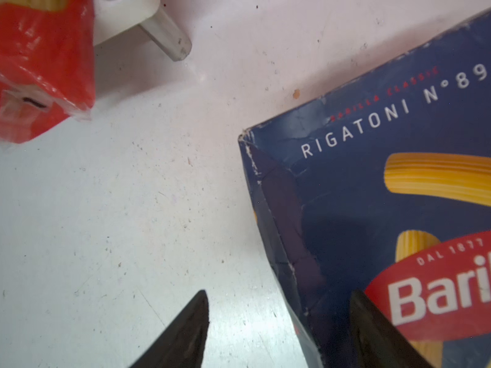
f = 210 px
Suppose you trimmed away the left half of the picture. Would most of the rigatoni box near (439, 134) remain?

yes

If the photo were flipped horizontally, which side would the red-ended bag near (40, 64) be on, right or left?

right

